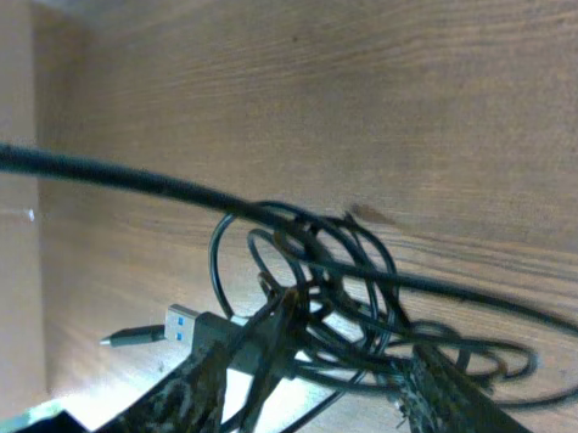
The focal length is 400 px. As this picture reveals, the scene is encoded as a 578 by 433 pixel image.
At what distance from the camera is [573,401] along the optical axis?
0.233m

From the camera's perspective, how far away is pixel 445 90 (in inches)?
10.93

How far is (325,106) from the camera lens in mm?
350

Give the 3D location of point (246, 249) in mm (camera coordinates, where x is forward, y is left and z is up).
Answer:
(429, 45, -36)

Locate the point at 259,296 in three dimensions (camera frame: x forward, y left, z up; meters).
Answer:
(0.418, 0.030, -0.084)

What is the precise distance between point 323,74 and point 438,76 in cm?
10.7

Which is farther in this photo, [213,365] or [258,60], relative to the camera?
[258,60]

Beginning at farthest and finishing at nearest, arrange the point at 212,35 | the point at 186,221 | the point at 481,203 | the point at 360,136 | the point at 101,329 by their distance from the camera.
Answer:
the point at 101,329 → the point at 186,221 → the point at 212,35 → the point at 360,136 → the point at 481,203

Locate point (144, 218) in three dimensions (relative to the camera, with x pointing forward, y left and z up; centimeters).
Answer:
(56.4, 19.9, -0.3)

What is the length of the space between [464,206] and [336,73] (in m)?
0.159

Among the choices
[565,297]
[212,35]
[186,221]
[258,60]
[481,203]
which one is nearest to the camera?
[565,297]

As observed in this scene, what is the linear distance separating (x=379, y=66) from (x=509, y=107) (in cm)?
10.8

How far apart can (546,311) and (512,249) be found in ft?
0.145

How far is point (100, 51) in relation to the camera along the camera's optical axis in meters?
0.628

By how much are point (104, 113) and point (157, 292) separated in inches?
11.50

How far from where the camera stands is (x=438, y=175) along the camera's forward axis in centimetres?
28.5

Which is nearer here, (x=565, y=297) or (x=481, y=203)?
(x=565, y=297)

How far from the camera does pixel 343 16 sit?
33.3cm

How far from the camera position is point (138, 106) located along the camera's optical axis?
22.12 inches

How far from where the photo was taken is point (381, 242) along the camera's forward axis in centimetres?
31.9

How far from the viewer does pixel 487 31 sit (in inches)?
10.11

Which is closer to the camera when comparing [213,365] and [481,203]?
[213,365]

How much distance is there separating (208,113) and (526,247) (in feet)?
1.163
